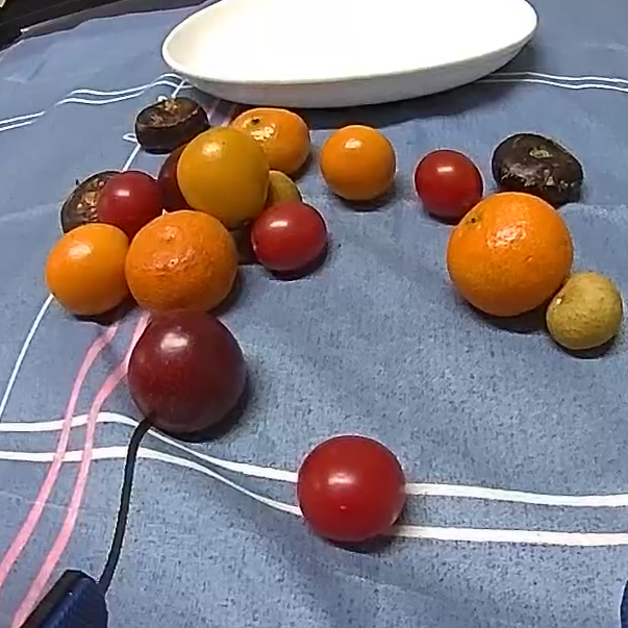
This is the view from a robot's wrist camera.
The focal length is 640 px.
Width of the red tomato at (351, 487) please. 2.9 cm
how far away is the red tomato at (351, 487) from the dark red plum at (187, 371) 6.4 cm
